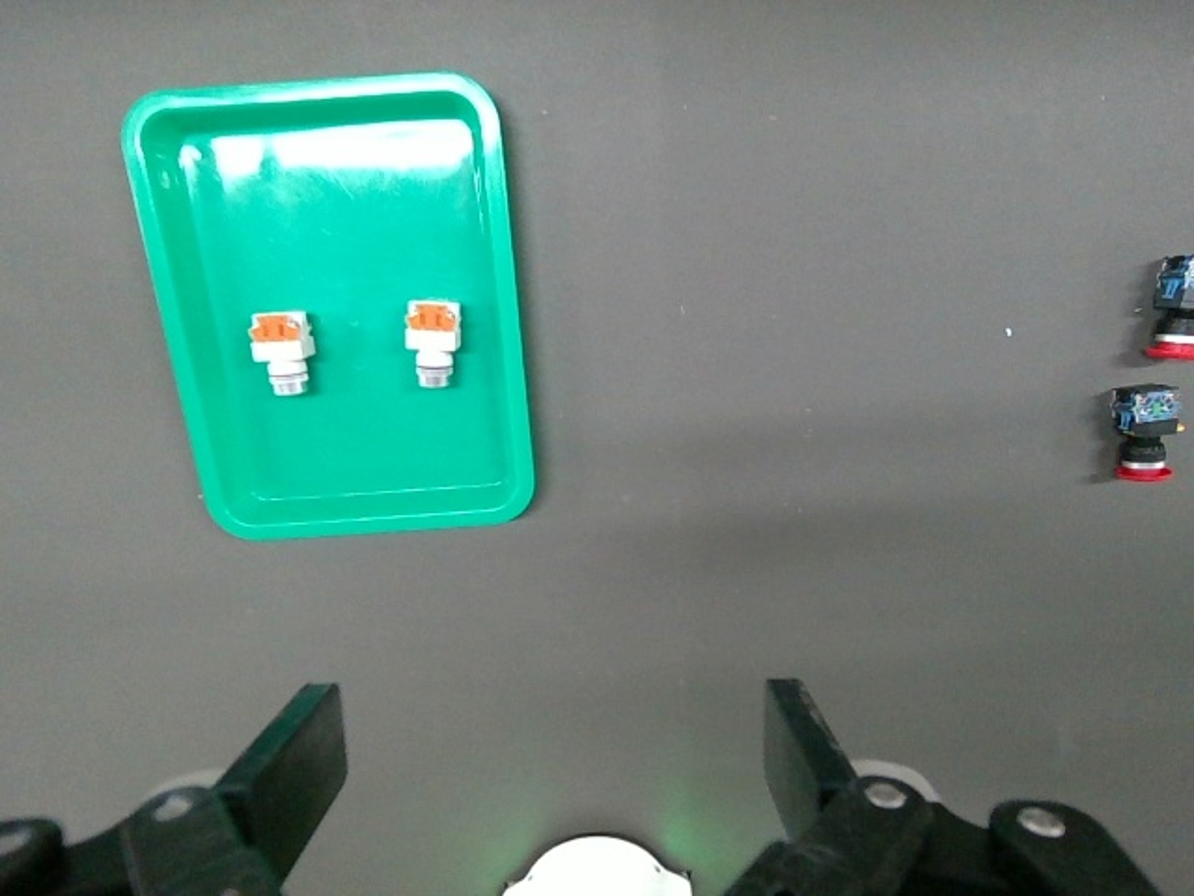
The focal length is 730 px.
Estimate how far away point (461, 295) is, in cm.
55.6
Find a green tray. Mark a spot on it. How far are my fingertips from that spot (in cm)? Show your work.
Where the fingertips would meet: pixel (557, 729), depth: about 16.4 cm
Green tray: pixel (333, 200), depth: about 53.5 cm
Forward = object depth - fingertip depth = 53.5 - 16.4 = 37.1 cm
Right of the fingertips: about -19.0 cm
Down from the fingertips: about -25.2 cm
Total distance = sqrt(forward^2 + right^2 + down^2) = sqrt(37.1^2 + (-19.0)^2 + (-25.2)^2) = 48.7 cm
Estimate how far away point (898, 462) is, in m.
0.601
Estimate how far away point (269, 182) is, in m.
0.530
